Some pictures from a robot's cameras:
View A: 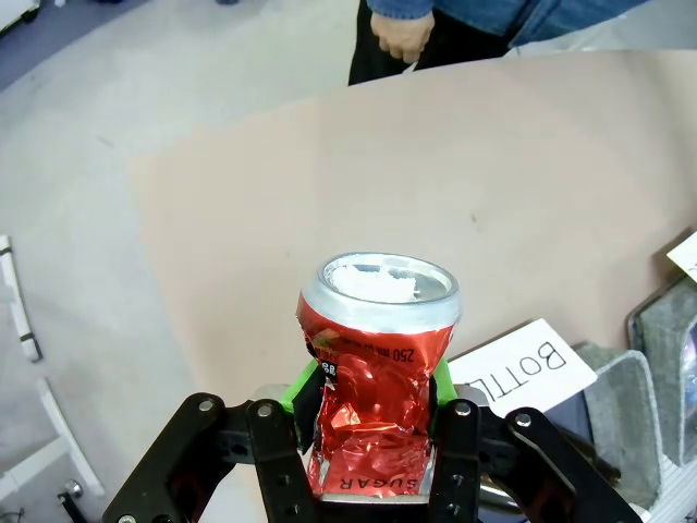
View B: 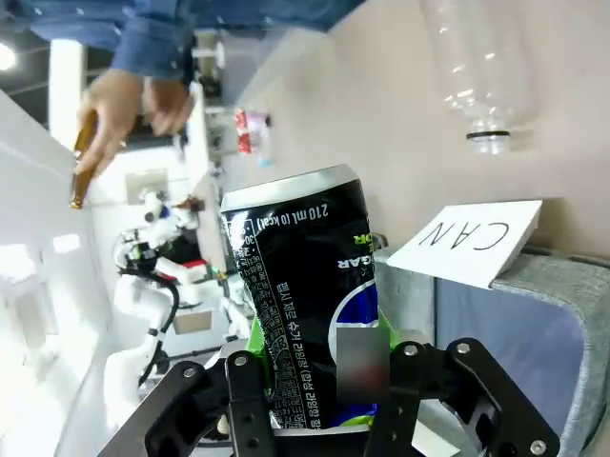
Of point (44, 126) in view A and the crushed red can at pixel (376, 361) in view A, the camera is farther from point (44, 126) in view A.
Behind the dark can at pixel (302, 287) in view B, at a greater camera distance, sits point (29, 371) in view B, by 75.8 in.
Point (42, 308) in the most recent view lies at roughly 105.5 in from the camera.
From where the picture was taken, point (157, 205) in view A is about 14.1 in away.
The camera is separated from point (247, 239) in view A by 14.4 in.
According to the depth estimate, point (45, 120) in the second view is 177.8 in from the camera.
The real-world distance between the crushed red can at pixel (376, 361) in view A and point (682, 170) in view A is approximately 24.6 in.
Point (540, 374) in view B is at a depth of 10.7 in.
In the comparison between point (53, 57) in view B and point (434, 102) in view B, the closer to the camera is point (434, 102) in view B.
